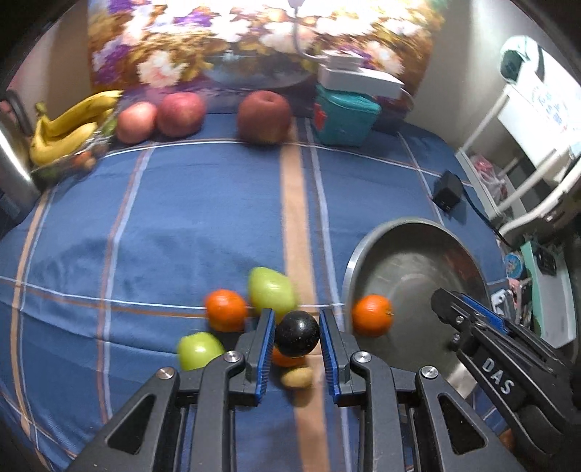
The depth of point [425, 301] exceeds that of point [329, 318] by 12.5 centimetres.
Between point [286, 433] and point [276, 86], the one closer to the camera is point [286, 433].
The estimated distance from point [269, 121] to point [425, 301] is 29.4 centimetres.
The z-distance from the camera to point [344, 307] is 18.0 centimetres.
Measured in 3D, the distance from point [276, 86] to point [286, 433] is 44.6 centimetres.
The range from the camera to point [371, 117] is 25.8 centimetres.
The straight-line distance between point [344, 307] and point [371, 117] is 26.0 centimetres.
Point [269, 121] is at a depth of 24.2 centimetres.
